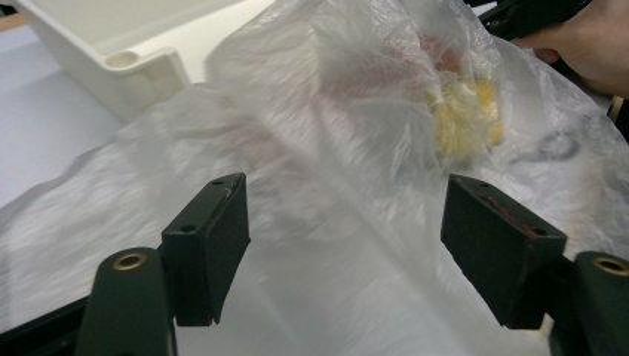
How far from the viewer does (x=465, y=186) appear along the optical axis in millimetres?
94

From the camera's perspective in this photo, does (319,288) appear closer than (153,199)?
Yes

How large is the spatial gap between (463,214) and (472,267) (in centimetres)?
1.5

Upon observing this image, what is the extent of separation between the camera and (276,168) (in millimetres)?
222

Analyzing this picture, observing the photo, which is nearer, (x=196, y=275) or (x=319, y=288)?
(x=196, y=275)

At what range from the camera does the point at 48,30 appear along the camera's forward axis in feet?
0.699

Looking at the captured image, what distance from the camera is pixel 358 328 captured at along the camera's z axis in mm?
168

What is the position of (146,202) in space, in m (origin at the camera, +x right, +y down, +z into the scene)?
(-0.110, 0.016, 0.210)

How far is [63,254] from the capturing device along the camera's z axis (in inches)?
7.30

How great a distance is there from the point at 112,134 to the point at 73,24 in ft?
0.437

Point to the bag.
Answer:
(334, 149)

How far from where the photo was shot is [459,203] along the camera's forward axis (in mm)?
95

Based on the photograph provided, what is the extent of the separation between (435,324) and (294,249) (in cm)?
8.7

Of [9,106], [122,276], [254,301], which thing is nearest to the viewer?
[122,276]

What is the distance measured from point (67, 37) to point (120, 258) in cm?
18.2

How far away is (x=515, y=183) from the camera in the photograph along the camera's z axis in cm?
21.0

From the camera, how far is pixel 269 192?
0.693ft

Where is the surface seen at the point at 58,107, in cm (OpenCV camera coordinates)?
(-20.7, -5.7, 25.8)
